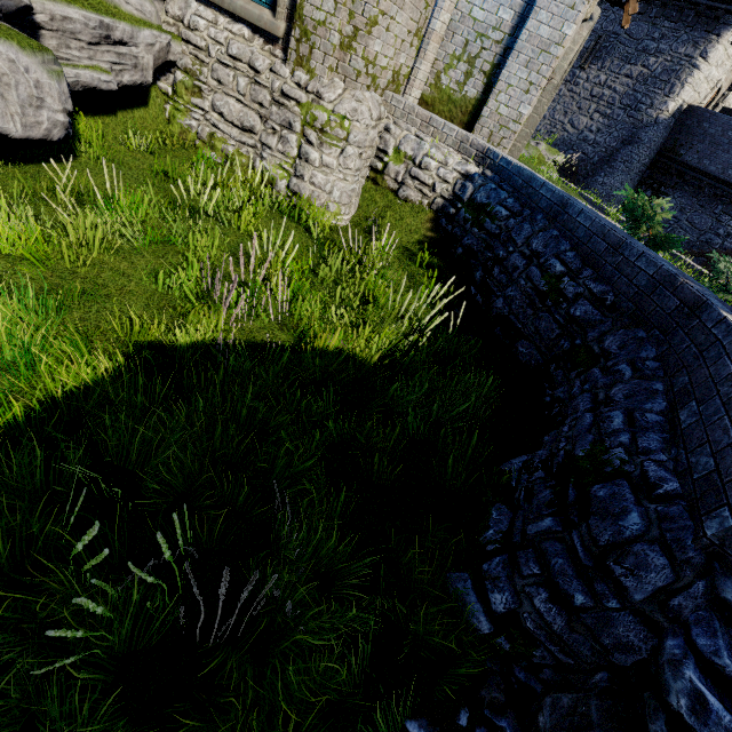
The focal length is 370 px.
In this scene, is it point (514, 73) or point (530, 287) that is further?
point (514, 73)

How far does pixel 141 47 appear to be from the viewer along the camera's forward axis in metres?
6.86

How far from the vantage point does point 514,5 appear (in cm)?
800

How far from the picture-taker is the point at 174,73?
319 inches

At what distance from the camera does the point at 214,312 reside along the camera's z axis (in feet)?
15.8

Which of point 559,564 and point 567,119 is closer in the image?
point 559,564

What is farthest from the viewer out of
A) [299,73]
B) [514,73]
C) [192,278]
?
[514,73]

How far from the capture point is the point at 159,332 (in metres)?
4.35

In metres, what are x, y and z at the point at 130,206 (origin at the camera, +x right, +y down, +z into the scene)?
(-3.49, -2.37, 5.44)

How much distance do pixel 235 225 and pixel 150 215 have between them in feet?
4.50

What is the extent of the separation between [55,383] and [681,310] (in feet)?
22.0

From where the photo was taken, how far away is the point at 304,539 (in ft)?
9.61

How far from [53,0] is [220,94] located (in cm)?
286

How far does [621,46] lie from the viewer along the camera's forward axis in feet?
74.2

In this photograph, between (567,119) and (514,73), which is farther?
(567,119)

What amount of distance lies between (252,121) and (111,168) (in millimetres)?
3094

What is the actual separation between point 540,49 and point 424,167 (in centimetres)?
359

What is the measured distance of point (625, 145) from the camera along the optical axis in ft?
76.4

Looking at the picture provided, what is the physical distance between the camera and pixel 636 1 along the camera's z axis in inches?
348

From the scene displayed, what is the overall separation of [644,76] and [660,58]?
0.92m

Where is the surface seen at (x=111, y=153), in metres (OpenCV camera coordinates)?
(-4.84, -4.03, 6.96)

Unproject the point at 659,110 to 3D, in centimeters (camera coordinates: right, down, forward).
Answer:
(1748, -1523, 2181)

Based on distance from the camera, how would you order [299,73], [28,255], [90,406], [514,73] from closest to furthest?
[90,406] → [28,255] → [299,73] → [514,73]
